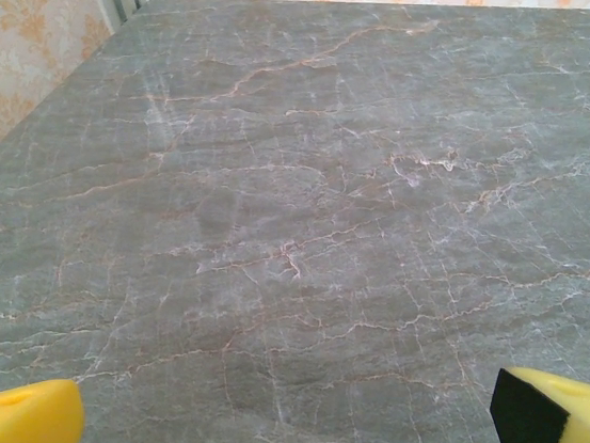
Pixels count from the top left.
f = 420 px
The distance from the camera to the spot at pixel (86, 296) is 19.8 centimeters.
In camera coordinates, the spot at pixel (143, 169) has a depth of 25.8 centimeters.
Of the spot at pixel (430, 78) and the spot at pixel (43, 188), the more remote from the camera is the spot at pixel (430, 78).
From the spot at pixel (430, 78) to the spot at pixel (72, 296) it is 26.9 centimeters.
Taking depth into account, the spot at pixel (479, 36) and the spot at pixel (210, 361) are 32.2 centimeters apart.
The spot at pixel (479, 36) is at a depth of 34.1 centimeters.
